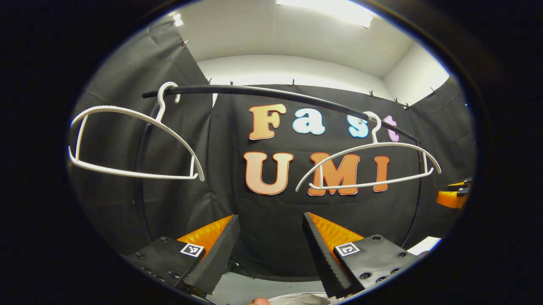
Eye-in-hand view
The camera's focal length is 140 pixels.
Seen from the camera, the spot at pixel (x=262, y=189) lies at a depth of 82 cm.
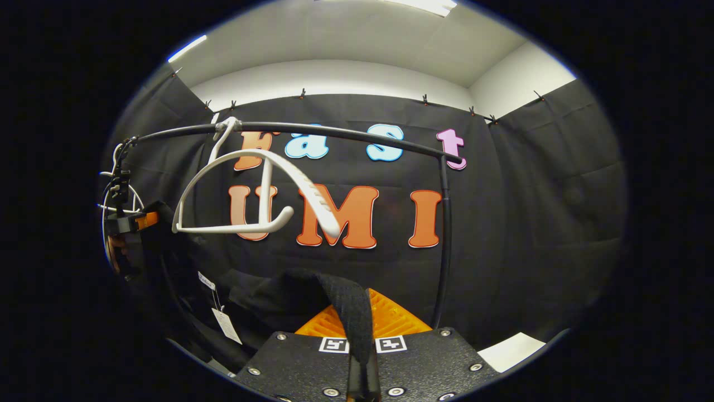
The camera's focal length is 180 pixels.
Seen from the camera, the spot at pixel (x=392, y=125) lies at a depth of 91 cm.
